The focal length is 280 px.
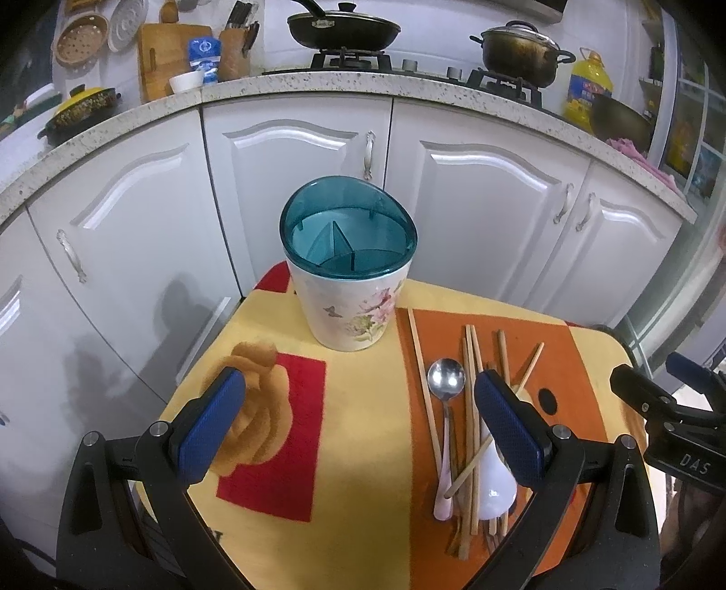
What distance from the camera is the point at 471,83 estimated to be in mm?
569

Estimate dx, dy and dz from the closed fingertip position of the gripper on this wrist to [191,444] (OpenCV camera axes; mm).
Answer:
(-49, 9, -67)

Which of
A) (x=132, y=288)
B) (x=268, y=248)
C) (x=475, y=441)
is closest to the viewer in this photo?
(x=475, y=441)

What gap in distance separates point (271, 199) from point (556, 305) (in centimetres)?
85.0

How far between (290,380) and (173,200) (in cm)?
52.3

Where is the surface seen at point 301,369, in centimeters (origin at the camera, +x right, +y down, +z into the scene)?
(-5.8, 7.4, 27.4)

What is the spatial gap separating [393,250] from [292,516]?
0.253 meters

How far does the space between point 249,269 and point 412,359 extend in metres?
0.699

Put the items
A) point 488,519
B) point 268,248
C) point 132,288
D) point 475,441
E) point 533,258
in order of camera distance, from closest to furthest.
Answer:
point 488,519, point 475,441, point 132,288, point 533,258, point 268,248

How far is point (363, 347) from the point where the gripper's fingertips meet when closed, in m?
0.165

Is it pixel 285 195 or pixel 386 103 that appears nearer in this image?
pixel 386 103

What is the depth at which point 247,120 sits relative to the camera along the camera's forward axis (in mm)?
498

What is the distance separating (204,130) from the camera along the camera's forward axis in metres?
0.522

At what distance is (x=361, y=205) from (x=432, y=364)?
0.179 meters

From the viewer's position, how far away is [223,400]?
88mm

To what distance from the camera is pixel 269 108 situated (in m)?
0.474

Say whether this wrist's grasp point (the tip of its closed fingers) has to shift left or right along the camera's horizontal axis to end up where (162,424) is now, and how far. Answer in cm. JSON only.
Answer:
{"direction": "left", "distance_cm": 6.2}

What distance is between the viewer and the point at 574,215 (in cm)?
49.1

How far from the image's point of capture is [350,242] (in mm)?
288

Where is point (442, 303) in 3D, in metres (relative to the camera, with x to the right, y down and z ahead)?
(0.107, 0.008, 0.351)

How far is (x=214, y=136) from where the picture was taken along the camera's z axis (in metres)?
0.531

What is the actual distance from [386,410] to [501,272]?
0.560m

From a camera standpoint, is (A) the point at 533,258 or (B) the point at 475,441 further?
(A) the point at 533,258

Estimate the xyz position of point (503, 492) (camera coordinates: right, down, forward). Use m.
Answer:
(0.124, 0.168, 0.172)

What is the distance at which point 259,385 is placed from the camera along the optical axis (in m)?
0.257

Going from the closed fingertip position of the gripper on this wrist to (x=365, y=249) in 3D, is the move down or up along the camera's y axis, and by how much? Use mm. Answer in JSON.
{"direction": "up", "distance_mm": 82}

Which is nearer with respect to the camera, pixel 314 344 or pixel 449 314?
pixel 314 344
